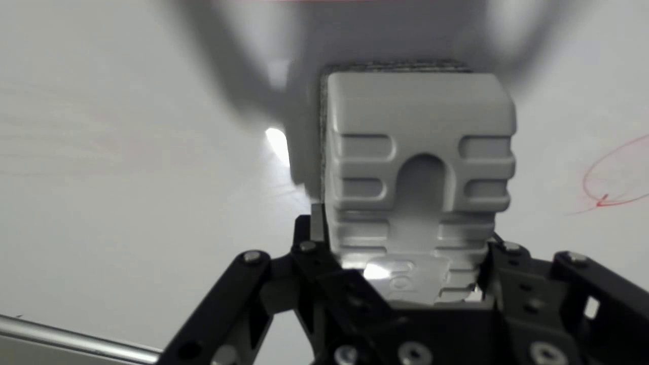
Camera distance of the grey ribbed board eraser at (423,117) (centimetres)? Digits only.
10.6
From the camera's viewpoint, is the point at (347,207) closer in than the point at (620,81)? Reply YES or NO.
YES
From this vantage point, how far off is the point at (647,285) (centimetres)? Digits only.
25.4
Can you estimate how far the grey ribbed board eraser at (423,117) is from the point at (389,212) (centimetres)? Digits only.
3.3
